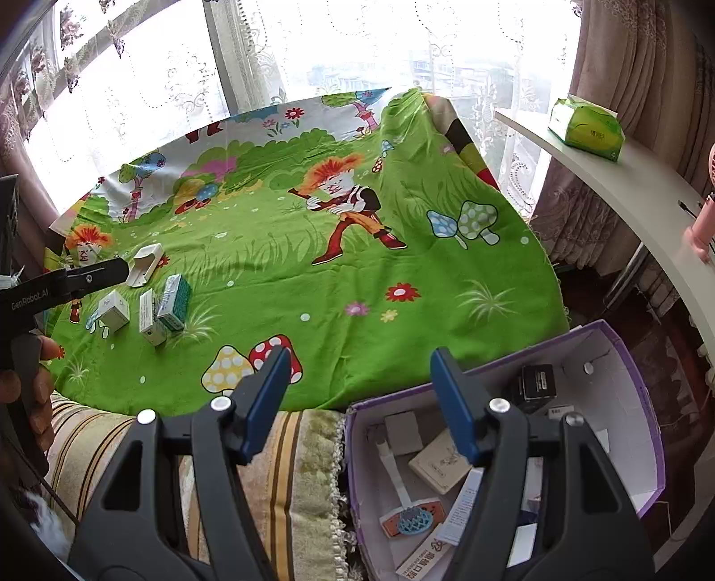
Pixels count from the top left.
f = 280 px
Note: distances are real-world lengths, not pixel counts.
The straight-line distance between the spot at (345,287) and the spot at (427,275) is 9 centimetres.
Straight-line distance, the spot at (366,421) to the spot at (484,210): 27 centimetres.
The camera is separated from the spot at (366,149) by 47 centimetres.
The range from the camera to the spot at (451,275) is 29 centimetres.
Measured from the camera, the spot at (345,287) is 30 centimetres away.
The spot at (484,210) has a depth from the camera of 31 centimetres.
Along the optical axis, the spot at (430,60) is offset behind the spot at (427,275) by 19 centimetres.
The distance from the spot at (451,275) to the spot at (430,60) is 56 centimetres.
